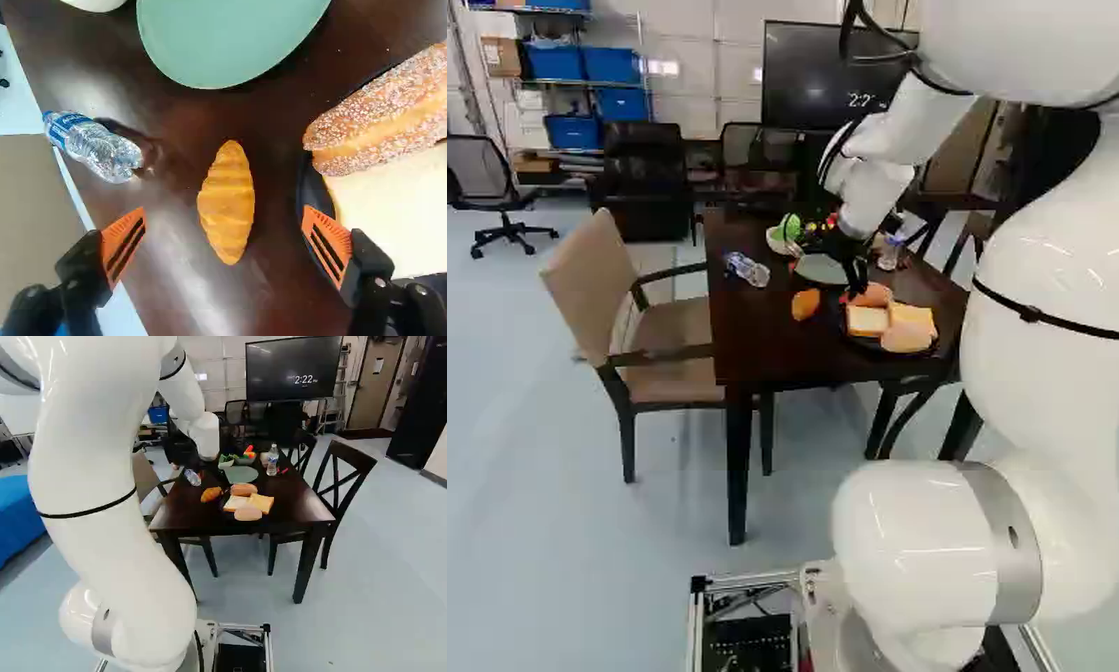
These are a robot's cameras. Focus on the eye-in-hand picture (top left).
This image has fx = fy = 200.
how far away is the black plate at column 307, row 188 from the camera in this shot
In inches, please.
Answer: 8.0 in
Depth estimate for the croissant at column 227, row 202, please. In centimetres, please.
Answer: 20.6 cm
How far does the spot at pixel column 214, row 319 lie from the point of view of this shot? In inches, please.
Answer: 10.4 in
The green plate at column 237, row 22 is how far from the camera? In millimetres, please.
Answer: 231 mm
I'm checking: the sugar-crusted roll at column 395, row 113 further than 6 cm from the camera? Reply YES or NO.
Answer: YES
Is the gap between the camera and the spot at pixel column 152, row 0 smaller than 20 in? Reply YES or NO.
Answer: YES
